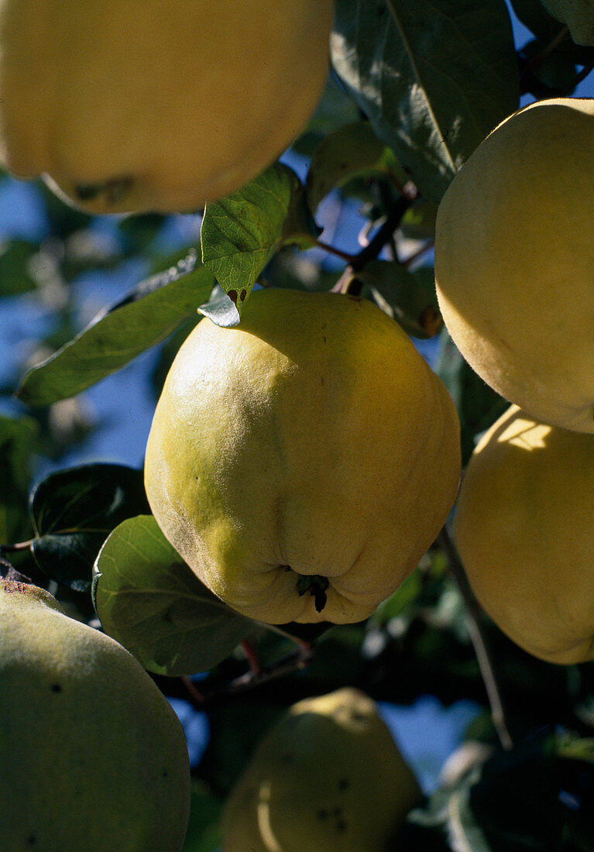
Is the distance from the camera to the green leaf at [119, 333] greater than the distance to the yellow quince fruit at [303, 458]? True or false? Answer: True
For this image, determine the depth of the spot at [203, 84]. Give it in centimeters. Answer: It's about 26.8 centimeters away.
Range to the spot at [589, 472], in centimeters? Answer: I'd say 35.5 centimeters.
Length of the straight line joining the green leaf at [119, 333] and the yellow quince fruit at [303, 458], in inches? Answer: It's about 4.3 inches.
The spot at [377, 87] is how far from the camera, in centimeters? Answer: Roughly 36.4 centimeters.
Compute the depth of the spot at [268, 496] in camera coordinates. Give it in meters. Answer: Maybe 0.317 meters.
